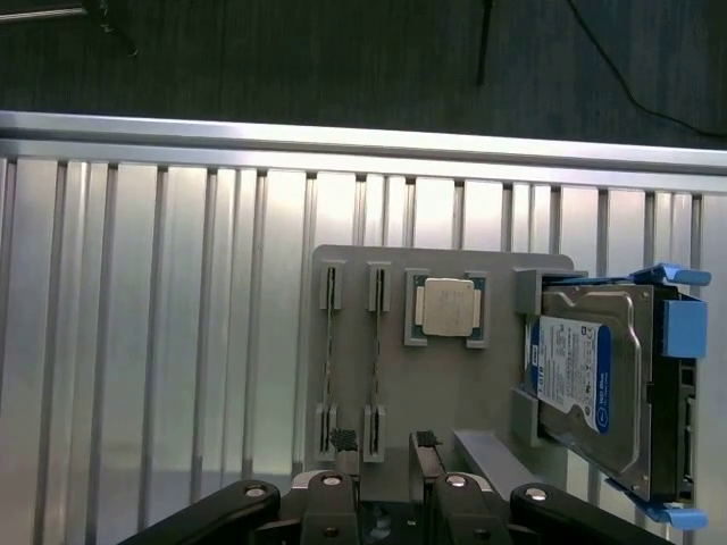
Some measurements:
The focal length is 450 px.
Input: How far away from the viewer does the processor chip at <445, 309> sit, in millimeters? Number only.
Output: 338
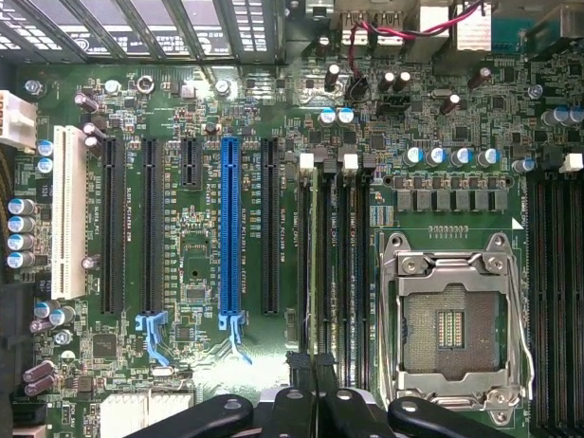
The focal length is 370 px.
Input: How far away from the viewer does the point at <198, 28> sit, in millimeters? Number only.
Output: 171
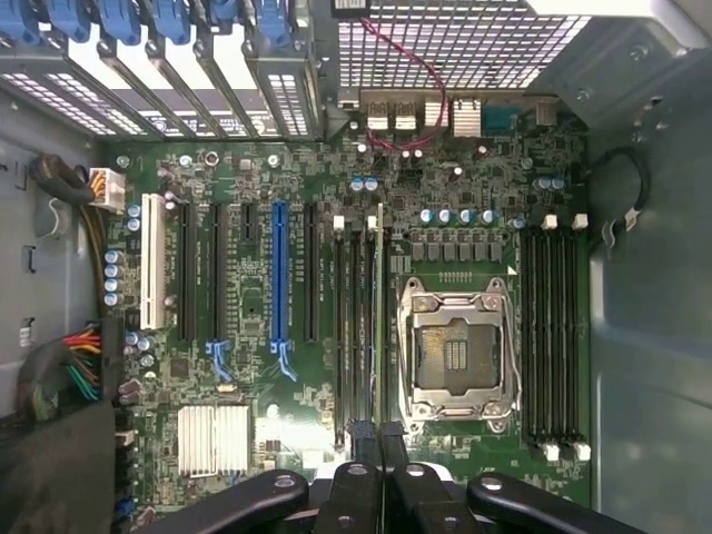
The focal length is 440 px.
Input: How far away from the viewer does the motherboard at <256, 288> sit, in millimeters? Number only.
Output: 292
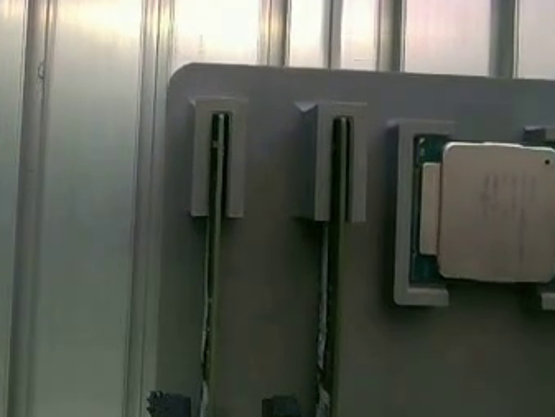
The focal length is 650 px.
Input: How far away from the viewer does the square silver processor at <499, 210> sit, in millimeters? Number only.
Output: 211
